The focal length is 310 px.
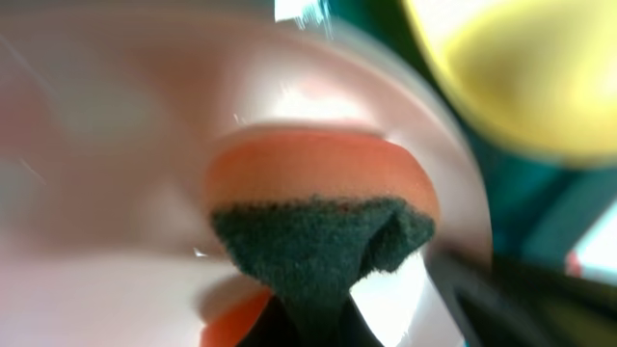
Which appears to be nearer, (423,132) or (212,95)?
(212,95)

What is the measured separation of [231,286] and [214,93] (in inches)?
2.30

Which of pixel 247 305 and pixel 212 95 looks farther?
pixel 247 305

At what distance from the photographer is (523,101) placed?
10.1 centimetres

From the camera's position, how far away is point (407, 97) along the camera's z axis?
0.283 feet

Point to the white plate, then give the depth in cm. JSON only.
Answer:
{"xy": [115, 193], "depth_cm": 7.3}

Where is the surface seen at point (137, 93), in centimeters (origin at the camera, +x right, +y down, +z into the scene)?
(-3.7, -1.7, 6.6)

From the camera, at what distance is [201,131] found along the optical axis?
0.073 m

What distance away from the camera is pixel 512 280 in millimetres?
91

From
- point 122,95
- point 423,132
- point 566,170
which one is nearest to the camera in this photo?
point 122,95

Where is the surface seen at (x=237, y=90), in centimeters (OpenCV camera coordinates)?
(-1.7, -1.9, 7.2)

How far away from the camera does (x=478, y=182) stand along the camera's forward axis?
4.53 inches

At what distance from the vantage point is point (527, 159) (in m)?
0.118

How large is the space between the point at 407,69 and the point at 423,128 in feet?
0.059

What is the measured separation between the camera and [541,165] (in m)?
0.121

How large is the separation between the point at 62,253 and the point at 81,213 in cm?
1.3

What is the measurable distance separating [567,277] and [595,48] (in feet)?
0.240

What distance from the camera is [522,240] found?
0.444 feet
